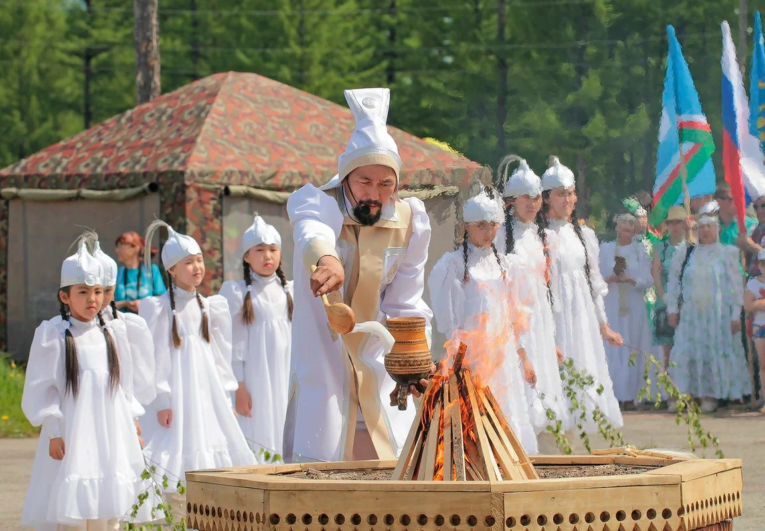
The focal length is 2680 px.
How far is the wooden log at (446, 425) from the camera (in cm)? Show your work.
Endpoints: (447, 383), (446, 480)
True span: about 27.5 cm
Span in the image = sqrt((447 - 446)^2 + (480 - 383)^2) = 97 px
Depth = focal length * true span / span in the image = 2680 * 27.5 / 97 = 759.8 cm
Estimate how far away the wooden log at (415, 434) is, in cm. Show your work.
Endpoints: (434, 374), (413, 480)
True span: about 31.4 cm
Span in the image = sqrt((434 - 413)^2 + (480 - 374)^2) = 108 px
Depth = focal length * true span / span in the image = 2680 * 31.4 / 108 = 779.2 cm
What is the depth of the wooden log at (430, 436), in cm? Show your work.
Endpoints: (436, 403), (429, 480)
True span: about 22.0 cm
Span in the image = sqrt((436 - 429)^2 + (480 - 403)^2) = 77 px
Depth = focal length * true span / span in the image = 2680 * 22.0 / 77 = 765.7 cm
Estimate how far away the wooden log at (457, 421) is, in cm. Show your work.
Endpoints: (455, 375), (459, 481)
True span: about 29.8 cm
Span in the image = sqrt((459 - 455)^2 + (481 - 375)^2) = 106 px
Depth = focal length * true span / span in the image = 2680 * 29.8 / 106 = 753.4 cm
